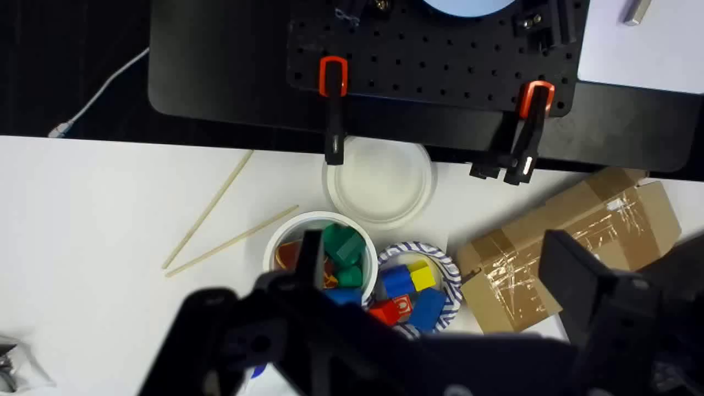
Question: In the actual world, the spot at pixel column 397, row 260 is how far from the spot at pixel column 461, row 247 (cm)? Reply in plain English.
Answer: The distance of the spot at pixel column 397, row 260 from the spot at pixel column 461, row 247 is about 10.1 cm.

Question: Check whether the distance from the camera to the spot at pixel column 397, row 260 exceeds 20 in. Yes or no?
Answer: yes

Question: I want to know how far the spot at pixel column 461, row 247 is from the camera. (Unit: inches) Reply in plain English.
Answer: The spot at pixel column 461, row 247 sits 24.8 in from the camera.

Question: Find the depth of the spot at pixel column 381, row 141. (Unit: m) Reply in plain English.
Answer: From where the picture was taken, the spot at pixel column 381, row 141 is about 0.597 m away.

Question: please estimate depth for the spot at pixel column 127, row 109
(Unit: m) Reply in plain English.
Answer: The depth of the spot at pixel column 127, row 109 is 1.174 m.

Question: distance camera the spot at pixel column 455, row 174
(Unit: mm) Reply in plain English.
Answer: The z-distance from the camera to the spot at pixel column 455, row 174 is 618 mm.

